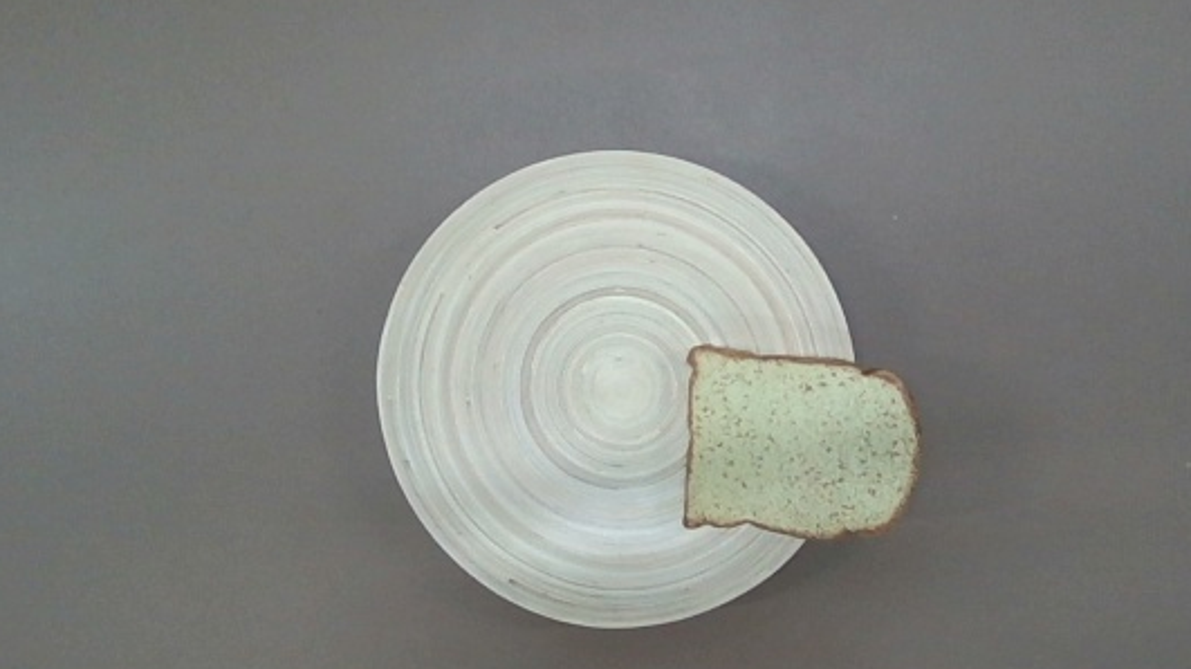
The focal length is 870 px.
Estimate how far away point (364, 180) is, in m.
0.563
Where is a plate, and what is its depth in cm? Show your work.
Pixel: (543, 396)
Edge pixels: (541, 614), (670, 158)
Size in the image = sqrt((670 - 541)^2 + (614 - 158)^2) = 474 px
Real size ≈ 30.2 cm
Distance from the camera = focal length * real size / size in the image = 870 * 30.2 / 474 = 55.4 cm
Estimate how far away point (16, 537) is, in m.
0.596
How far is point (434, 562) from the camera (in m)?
0.595
